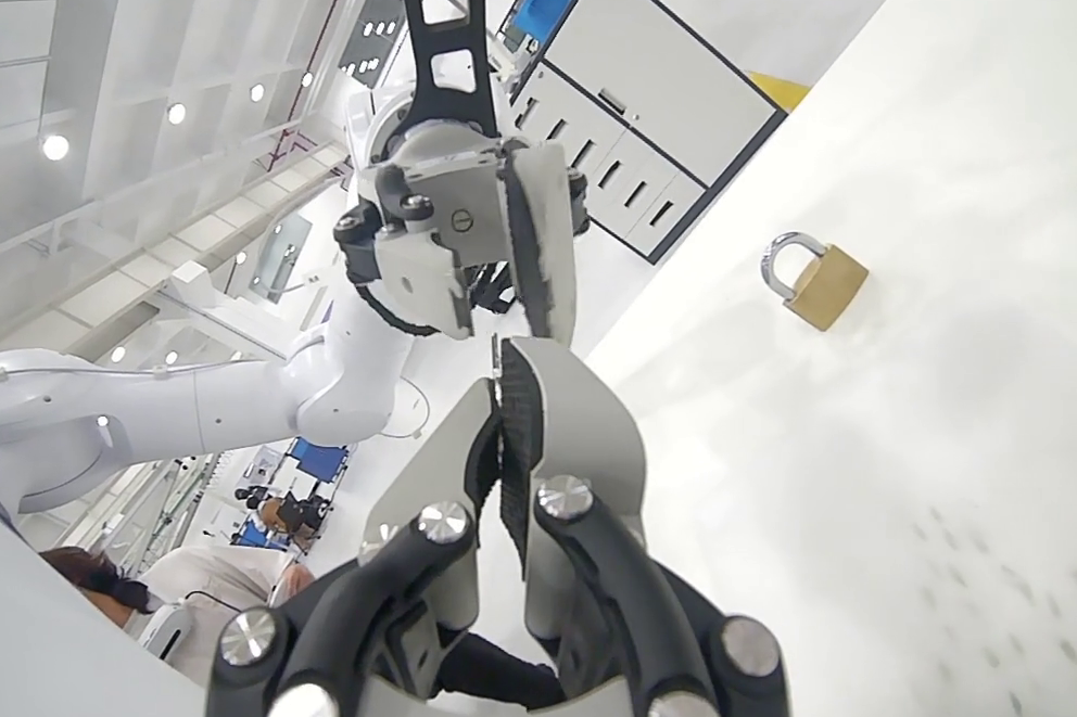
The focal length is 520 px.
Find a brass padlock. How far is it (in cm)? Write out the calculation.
Position in the image: (833, 279)
Edges: (786, 306), (830, 245)
Size in pixels = sqrt((830 - 786)^2 + (306 - 245)^2) = 75 px
True size: about 4.3 cm
Distance from the camera = focal length * true size / size in pixels = 520 * 4.3 / 75 = 29.8 cm
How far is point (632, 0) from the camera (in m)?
1.718
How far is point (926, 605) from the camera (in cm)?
19.3
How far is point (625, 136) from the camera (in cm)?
197.2
